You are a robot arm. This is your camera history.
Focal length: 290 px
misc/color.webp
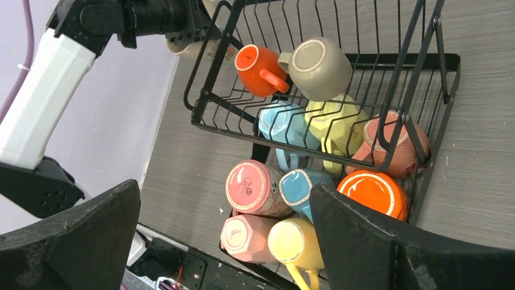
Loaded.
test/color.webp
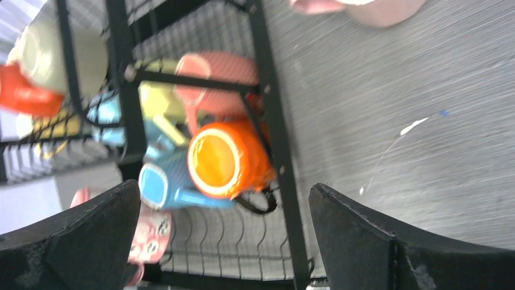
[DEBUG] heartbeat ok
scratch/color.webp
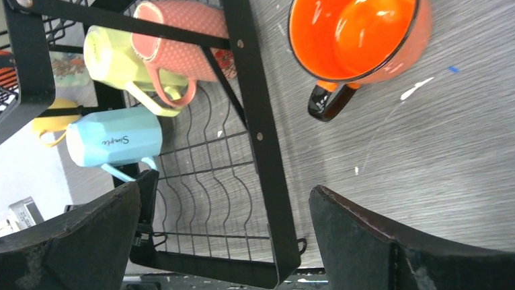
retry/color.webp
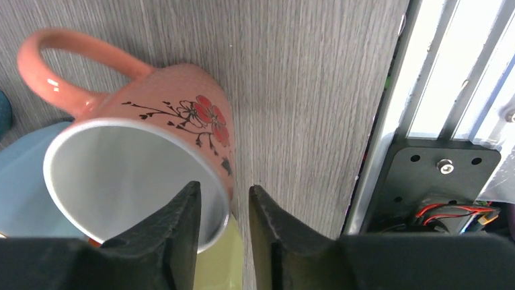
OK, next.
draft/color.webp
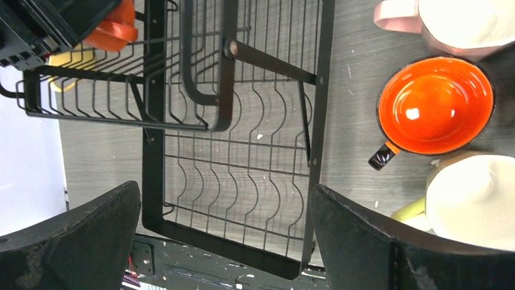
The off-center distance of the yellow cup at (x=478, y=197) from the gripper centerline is 10.3 inches right.
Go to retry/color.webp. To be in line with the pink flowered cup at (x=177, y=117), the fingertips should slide 0.7 inches left.
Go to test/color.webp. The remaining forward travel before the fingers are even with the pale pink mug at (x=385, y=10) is 6.5 inches.
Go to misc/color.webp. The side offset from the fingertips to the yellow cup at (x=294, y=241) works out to 3.7 inches right.
